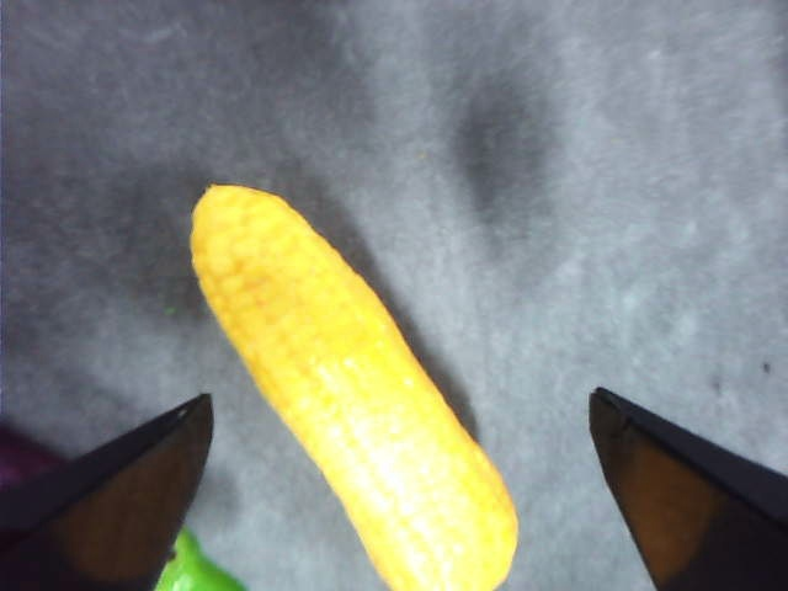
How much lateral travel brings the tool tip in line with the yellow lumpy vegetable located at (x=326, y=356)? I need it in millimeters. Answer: Roughly 19 millimeters left.
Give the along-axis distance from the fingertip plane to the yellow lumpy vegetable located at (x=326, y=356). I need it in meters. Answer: About 0.010 meters along the axis.
